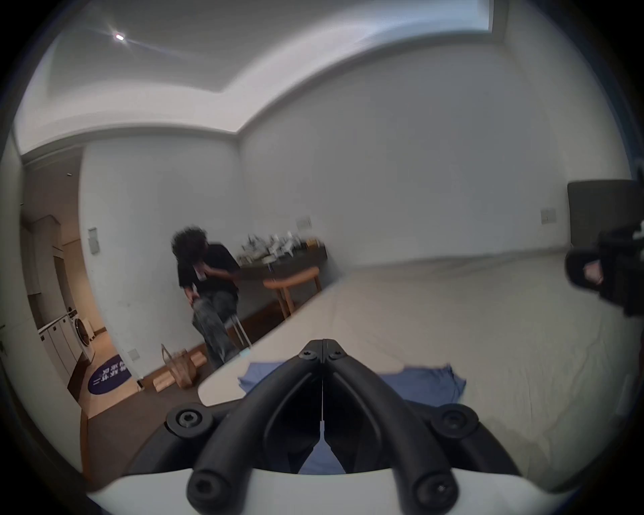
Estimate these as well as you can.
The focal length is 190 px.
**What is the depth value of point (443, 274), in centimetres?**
Close to 102.5 centimetres.

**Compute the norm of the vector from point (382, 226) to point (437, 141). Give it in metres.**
About 0.818 metres, straight-line.

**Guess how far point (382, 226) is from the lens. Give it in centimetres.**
I'd estimate 147.7 centimetres.

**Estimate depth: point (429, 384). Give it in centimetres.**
It's about 37.7 centimetres away.

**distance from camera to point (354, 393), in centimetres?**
The camera is 6.4 centimetres from point (354, 393).

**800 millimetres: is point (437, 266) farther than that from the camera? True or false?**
True.

